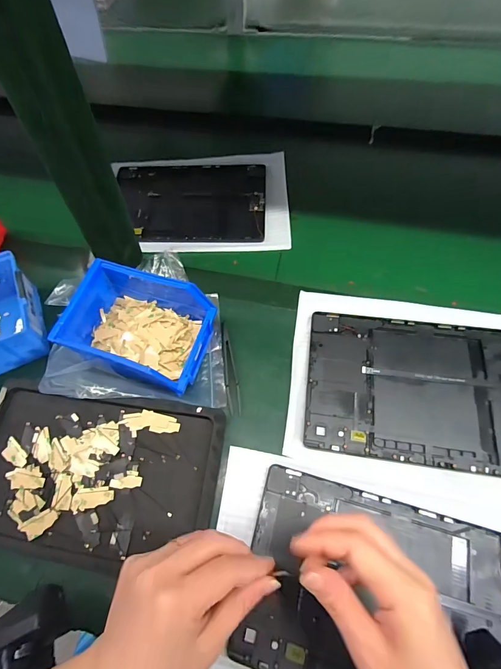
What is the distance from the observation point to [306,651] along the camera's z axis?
0.277 meters

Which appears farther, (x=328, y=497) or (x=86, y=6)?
(x=86, y=6)

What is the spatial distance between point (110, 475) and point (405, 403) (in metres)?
0.309

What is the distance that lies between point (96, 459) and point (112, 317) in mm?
162

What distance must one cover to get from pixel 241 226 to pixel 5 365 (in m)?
0.360

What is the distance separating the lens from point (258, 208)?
1.727 ft

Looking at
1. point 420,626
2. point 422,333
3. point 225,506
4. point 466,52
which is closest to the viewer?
point 420,626

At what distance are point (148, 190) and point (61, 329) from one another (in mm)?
302

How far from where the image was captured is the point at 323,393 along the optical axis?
1.246 ft

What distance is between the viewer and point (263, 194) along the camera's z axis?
54.0 cm

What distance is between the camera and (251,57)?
2.871 feet

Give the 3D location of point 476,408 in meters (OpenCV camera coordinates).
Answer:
(0.227, 0.077, 0.378)

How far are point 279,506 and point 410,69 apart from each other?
39.30 inches

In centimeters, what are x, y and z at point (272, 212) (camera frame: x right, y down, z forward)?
(2.9, -17.6, 52.1)

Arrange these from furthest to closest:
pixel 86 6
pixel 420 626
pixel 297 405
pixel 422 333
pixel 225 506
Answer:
1. pixel 86 6
2. pixel 422 333
3. pixel 297 405
4. pixel 225 506
5. pixel 420 626

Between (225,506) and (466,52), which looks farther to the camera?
(466,52)

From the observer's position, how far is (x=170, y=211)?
0.526m

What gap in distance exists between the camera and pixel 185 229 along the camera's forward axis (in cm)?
50.3

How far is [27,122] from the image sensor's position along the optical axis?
273mm

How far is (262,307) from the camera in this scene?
1.413 ft

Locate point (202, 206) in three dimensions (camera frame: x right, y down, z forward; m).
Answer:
(-0.076, -0.193, 0.531)

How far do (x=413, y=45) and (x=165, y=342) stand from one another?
35.45 inches

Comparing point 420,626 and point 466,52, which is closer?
point 420,626
